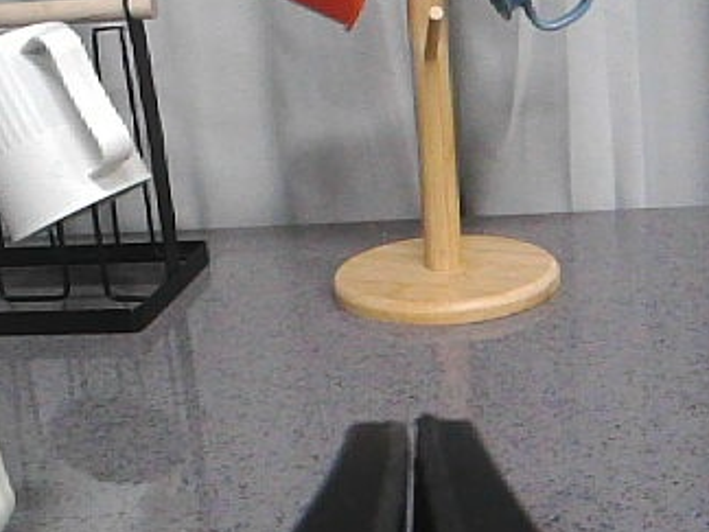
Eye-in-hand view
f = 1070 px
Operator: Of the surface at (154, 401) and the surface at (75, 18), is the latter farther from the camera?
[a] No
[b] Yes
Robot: [b] Yes
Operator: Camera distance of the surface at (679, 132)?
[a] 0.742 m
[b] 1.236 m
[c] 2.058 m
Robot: [a] 0.742 m
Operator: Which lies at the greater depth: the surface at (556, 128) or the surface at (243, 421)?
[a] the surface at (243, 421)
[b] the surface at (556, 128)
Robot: [b] the surface at (556, 128)
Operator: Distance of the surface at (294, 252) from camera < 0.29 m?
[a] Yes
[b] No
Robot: [b] No
